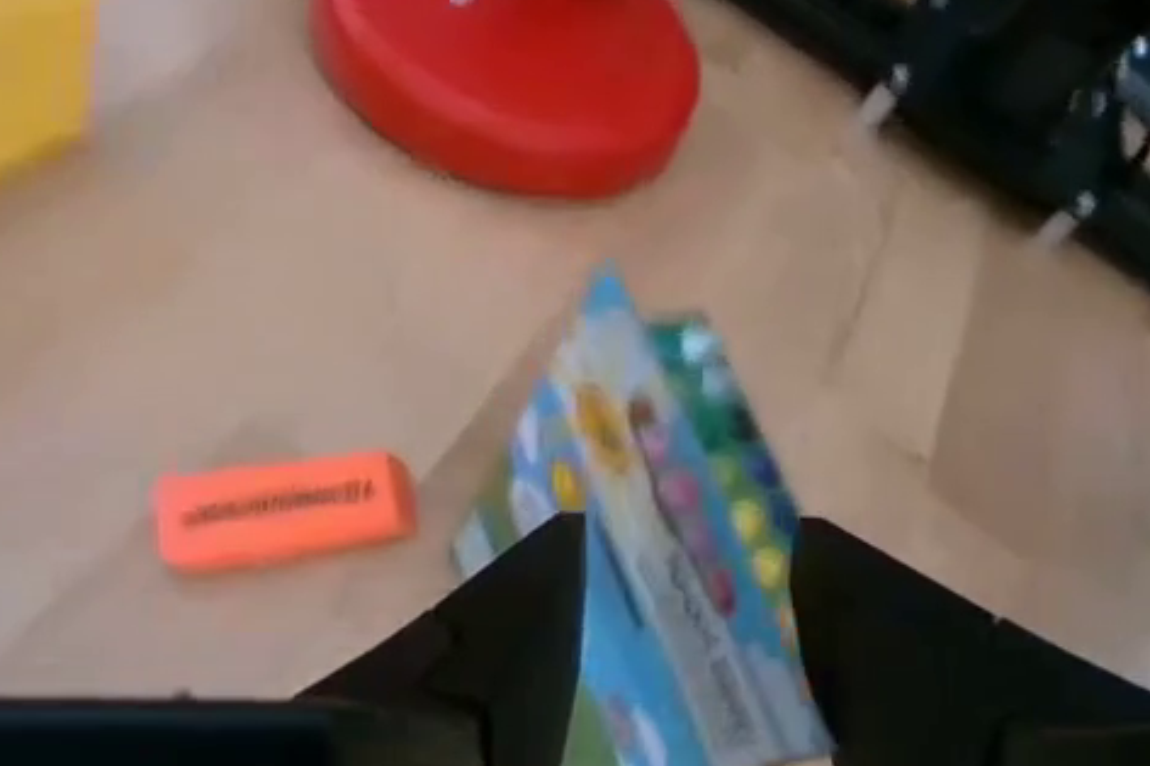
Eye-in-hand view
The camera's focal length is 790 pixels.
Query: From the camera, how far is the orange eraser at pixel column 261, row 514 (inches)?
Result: 7.6 in
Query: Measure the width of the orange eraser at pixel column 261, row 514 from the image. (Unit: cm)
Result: 2.4 cm
